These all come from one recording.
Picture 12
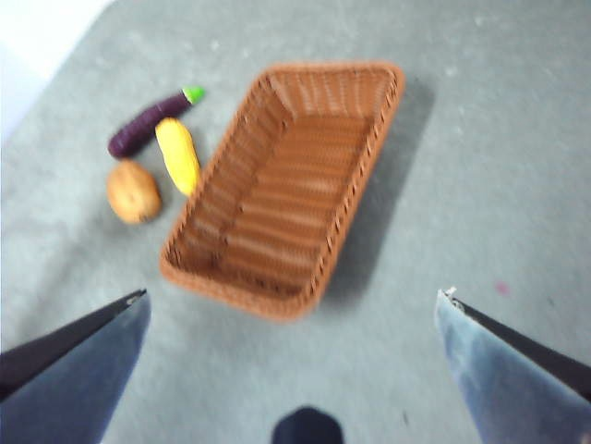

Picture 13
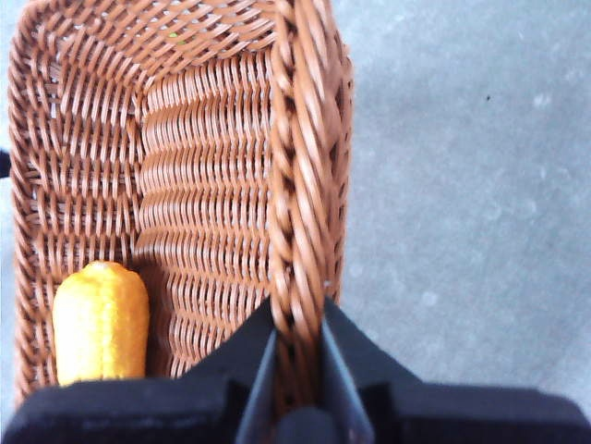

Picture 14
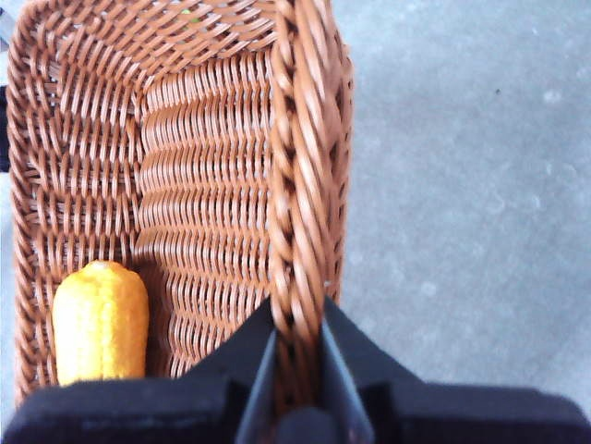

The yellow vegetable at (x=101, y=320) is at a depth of 208 millimeters.
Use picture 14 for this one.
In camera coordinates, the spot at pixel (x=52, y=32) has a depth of 224 millimeters.
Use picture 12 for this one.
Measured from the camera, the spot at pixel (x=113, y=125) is 697 millimeters away.
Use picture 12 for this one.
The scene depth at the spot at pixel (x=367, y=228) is 431 millimeters.
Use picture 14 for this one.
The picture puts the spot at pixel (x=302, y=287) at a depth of 107 millimeters.
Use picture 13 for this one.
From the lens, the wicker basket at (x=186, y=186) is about 227 millimeters away.
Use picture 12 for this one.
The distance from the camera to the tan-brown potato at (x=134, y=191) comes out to 523 millimeters.
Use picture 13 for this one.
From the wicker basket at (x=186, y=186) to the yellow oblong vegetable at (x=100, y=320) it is 80 millimeters.
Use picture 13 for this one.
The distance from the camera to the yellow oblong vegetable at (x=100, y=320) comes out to 207 millimeters.
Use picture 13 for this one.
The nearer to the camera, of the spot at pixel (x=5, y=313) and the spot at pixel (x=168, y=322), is the spot at pixel (x=168, y=322).
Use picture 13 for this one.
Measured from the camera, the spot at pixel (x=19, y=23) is 215 millimeters away.
